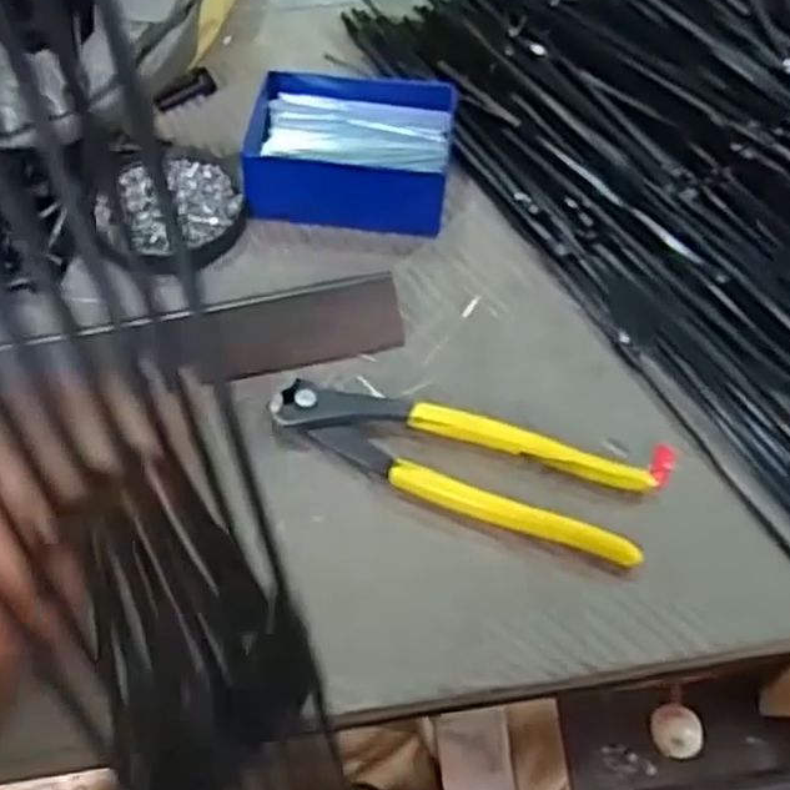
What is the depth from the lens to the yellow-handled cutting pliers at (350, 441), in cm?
39.1
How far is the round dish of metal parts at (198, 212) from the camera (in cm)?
49.7
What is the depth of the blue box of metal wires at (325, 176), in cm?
50.3
